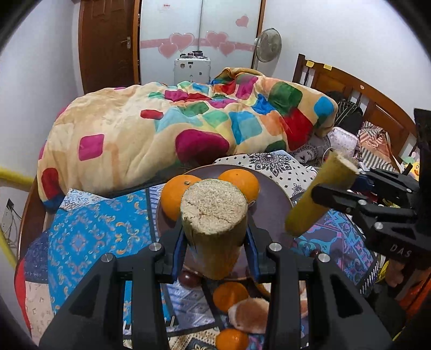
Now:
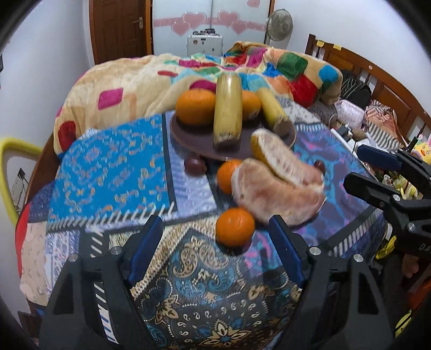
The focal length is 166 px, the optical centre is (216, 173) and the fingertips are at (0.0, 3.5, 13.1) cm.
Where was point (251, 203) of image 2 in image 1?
[246, 328]
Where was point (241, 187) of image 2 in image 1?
[238, 319]
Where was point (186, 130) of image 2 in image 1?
[174, 227]
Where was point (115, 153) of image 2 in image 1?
[102, 248]
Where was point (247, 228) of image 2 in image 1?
[242, 342]
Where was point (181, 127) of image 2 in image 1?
[169, 225]
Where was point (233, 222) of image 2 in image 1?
[230, 339]
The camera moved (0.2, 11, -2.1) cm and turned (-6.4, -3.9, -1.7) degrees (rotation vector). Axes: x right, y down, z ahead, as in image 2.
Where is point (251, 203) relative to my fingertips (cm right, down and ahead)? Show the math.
Same point in image 1: (246, 328)
Lens distortion: too large to triangulate
Depth ≈ 13.9 cm
Right of the camera = (x - centre x) × depth / focal length = (251 - 216) × 13.9 / 166 = 2.9 cm
Down from the camera = (y - centre y) × depth / focal length = (203 - 173) × 13.9 / 166 = 2.5 cm
Offset = (right, down, depth) - fingertips = (2.9, 2.5, 13.9) - (0.0, 3.5, 13.1) = (2.9, -1.0, 0.8) cm
Between the fingers? maybe
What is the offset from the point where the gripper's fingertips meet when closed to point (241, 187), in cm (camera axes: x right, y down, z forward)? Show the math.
Same point in image 1: (238, 319)
Lens distortion: too large to triangulate
Depth ≈ 13.9 cm
Right of the camera = (x - centre x) × depth / focal length = (241 - 216) × 13.9 / 166 = 2.1 cm
Down from the camera = (y - centre y) × depth / focal length = (187 - 173) × 13.9 / 166 = 1.2 cm
Offset = (right, down, depth) - fingertips = (2.1, 1.2, 13.9) - (0.0, 3.5, 13.1) = (2.1, -2.3, 0.8) cm
Between the fingers? no
